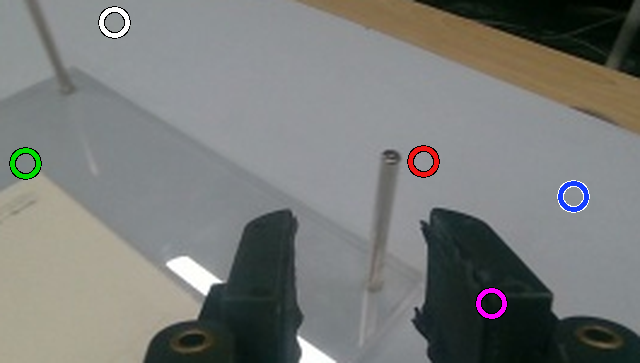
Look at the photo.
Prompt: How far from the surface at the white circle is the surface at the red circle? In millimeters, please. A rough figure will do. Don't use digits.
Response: Two hundred forty-three millimetres.

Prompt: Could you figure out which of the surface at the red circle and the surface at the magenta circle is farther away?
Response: The surface at the red circle.

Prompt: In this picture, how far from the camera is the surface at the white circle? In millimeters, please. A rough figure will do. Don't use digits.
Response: Three hundred seventy-three millimetres.

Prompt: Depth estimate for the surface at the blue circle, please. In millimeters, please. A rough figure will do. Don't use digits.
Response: Two hundred fifty-three millimetres.

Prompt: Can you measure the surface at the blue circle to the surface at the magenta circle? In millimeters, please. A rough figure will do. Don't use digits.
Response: Two hundred five millimetres.

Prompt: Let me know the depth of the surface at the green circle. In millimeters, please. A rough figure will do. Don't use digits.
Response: Two hundred fifty-nine millimetres.

